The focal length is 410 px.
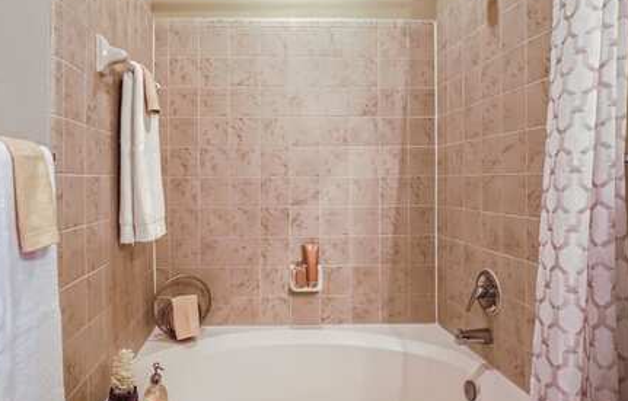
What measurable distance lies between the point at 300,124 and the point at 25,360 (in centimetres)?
167

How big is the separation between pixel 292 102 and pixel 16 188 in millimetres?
1595

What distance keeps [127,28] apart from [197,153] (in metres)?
0.69

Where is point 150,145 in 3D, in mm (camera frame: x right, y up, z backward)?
(-669, 226, -1590)

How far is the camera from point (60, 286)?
41.9 inches

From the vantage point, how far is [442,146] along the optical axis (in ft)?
7.26

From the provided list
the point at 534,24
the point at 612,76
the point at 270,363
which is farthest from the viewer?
the point at 270,363

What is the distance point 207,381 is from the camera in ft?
6.27

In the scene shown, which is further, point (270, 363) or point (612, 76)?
point (270, 363)

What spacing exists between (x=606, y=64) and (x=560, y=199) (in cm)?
35

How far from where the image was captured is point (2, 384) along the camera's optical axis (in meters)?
0.64

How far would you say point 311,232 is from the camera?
86.4 inches

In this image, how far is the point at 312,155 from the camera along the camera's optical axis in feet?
7.13

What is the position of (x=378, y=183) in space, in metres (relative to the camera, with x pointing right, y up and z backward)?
(0.33, 0.10, -2.23)

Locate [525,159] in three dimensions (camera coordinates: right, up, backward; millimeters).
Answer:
(733, 147, -1530)

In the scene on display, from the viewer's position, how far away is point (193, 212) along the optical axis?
212 centimetres

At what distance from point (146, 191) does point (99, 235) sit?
245mm

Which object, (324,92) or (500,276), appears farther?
(324,92)

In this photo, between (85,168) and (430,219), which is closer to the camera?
(85,168)

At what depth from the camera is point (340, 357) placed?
2.07 m

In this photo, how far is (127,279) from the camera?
1668 millimetres

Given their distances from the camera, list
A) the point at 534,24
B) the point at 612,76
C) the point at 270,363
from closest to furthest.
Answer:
the point at 612,76, the point at 534,24, the point at 270,363

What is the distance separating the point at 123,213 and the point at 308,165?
3.29 feet
